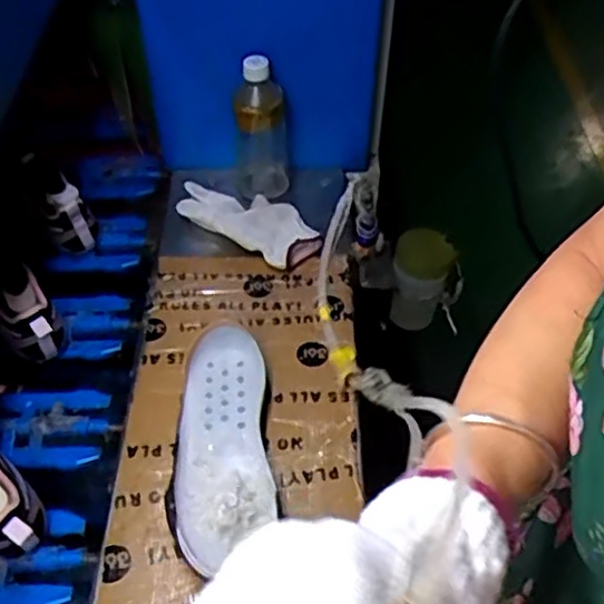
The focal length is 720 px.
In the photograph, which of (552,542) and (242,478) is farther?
(242,478)

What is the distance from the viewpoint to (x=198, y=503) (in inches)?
25.15

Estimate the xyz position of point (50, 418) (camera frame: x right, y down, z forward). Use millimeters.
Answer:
(-263, 122, 741)

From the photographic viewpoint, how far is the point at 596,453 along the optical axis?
266 mm

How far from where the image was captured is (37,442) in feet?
2.408

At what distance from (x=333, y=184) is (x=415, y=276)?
0.160 metres

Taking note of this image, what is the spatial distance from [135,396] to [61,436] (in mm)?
90

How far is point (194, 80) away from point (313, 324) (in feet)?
1.015

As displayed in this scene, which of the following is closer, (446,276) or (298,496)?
(298,496)

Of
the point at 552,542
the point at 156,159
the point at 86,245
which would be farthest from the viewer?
the point at 156,159

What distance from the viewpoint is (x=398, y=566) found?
22.2 centimetres

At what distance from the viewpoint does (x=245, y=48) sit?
0.795 m

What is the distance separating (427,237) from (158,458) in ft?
1.448

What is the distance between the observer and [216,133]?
92.8 cm

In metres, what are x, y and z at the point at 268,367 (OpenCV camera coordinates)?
(-0.035, 0.068, 0.743)

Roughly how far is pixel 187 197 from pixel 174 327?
0.580ft

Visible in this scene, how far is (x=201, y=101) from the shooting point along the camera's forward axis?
85.9 centimetres

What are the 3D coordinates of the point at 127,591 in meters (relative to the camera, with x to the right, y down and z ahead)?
(-0.149, 0.246, 0.603)

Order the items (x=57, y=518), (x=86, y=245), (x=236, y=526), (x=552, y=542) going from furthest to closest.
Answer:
1. (x=86, y=245)
2. (x=57, y=518)
3. (x=236, y=526)
4. (x=552, y=542)

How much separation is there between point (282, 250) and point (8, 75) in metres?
0.344

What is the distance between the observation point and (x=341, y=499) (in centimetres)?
66.3

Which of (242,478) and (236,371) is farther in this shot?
(236,371)

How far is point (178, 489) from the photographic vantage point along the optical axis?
0.647m
